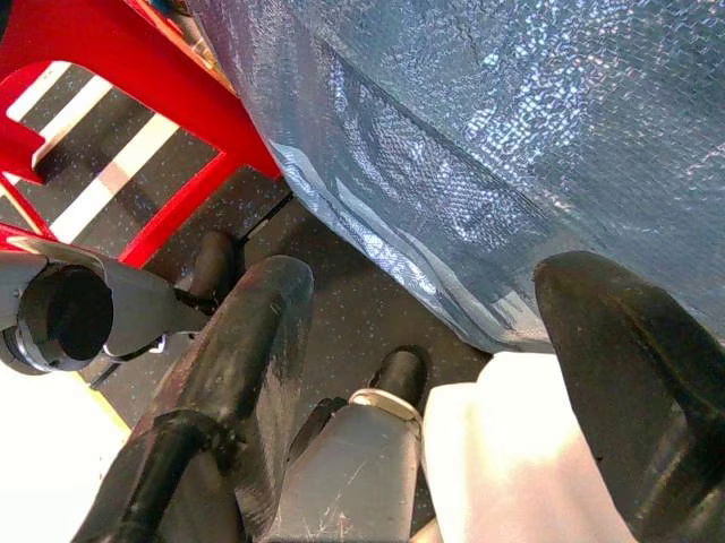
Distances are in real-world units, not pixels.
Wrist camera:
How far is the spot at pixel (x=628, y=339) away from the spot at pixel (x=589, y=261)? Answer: Roughly 2.8 centimetres
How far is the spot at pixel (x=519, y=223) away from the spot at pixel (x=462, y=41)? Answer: Roughly 8.2 centimetres
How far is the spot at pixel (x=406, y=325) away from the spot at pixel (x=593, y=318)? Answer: Roughly 61.3 centimetres
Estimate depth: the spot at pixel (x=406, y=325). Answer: Roughly 68.4 centimetres
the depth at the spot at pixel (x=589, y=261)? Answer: Roughly 9.2 centimetres
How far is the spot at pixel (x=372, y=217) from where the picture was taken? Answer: Roughly 30.8 centimetres
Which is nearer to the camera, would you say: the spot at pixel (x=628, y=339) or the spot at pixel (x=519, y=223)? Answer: The spot at pixel (x=628, y=339)
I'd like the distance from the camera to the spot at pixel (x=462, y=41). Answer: Roughly 13.7 centimetres
